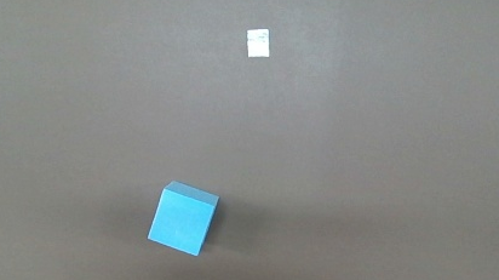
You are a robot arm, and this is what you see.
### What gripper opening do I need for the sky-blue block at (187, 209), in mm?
roughly 60mm

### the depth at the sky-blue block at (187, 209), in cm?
roughly 51.3cm

